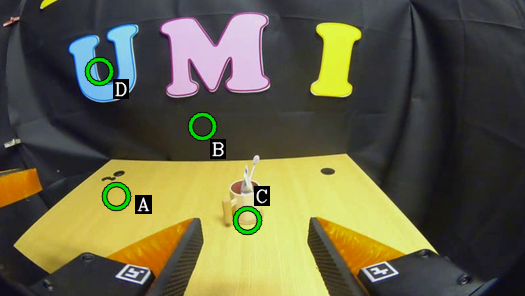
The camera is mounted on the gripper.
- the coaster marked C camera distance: 0.465 metres
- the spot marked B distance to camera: 0.642 metres
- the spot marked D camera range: 0.474 metres
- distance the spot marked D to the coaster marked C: 0.649 metres
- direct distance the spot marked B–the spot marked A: 0.375 metres
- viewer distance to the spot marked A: 0.523 metres
